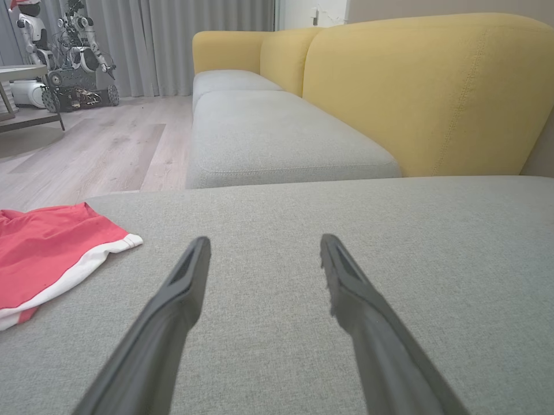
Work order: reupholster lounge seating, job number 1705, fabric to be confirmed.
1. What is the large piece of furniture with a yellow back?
a sofa
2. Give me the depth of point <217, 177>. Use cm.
65.8 cm
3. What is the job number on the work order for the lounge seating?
The job number is 1705.
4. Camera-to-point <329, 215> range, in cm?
40.7 cm
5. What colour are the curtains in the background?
The curtains are grey.
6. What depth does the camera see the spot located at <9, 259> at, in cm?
29.4 cm
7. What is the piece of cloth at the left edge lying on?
the grey sofa seat
